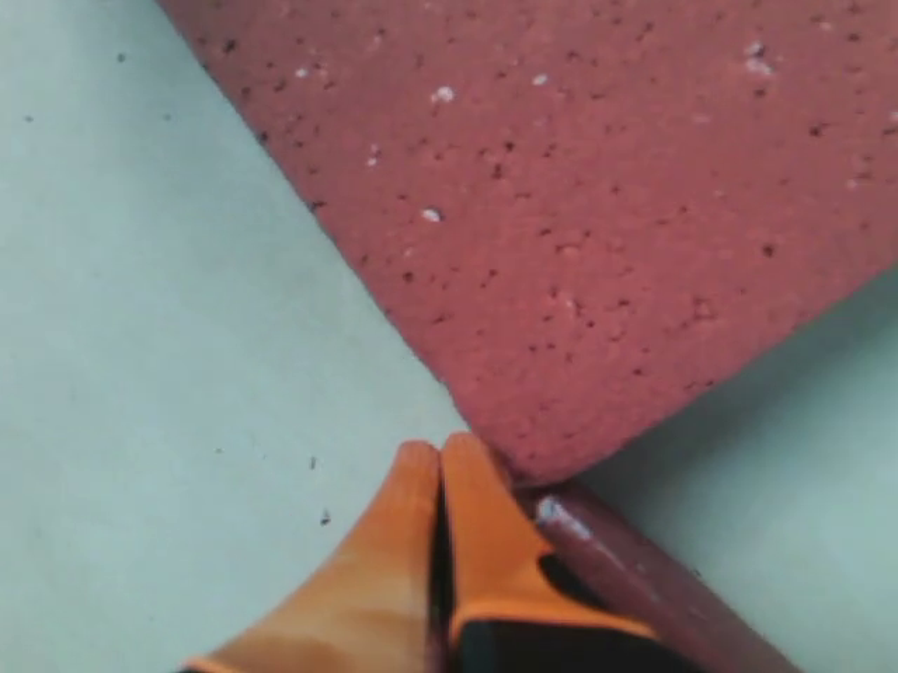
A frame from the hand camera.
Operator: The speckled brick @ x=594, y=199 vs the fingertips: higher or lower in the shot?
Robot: higher
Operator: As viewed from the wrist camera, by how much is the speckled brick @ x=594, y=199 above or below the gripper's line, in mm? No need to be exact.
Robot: up: 48
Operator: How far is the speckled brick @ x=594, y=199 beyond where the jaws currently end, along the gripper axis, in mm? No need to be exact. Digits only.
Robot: 14
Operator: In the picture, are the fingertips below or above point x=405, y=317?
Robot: below
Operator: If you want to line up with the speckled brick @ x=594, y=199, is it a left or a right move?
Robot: right
